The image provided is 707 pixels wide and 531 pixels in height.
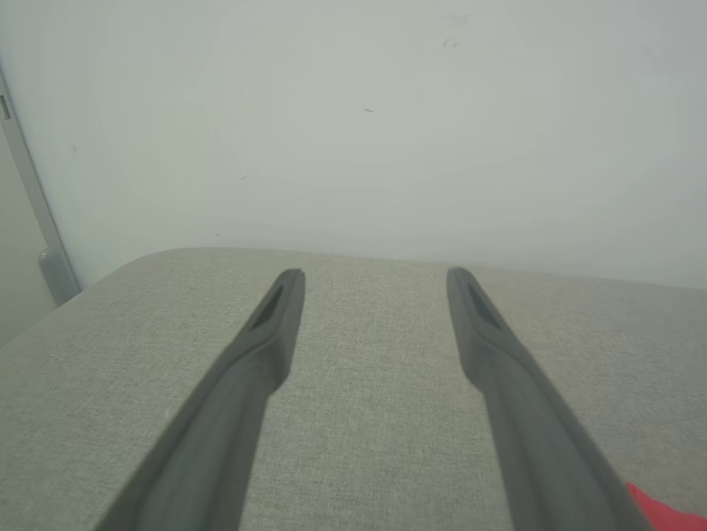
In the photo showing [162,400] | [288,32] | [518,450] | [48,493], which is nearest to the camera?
[518,450]

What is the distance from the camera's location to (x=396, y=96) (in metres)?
0.511

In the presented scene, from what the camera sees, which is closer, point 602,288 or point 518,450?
point 518,450

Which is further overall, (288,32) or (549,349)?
(288,32)

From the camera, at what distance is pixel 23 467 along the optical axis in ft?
0.739

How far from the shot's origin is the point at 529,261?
592 mm

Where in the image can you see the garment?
(662,517)

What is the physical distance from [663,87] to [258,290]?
0.589 m

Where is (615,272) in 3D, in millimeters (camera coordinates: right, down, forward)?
(448, 13, 574)

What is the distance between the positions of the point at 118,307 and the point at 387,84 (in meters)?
0.432

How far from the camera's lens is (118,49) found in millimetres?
560

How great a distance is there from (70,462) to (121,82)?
58.0 cm

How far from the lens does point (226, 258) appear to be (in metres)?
0.473

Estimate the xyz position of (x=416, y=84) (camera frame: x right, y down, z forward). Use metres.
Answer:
(0.089, -0.258, 0.498)

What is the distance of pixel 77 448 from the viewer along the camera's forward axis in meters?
0.235

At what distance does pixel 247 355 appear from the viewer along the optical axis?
0.078 meters

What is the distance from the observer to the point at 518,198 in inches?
21.44

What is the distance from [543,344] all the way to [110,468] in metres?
0.322
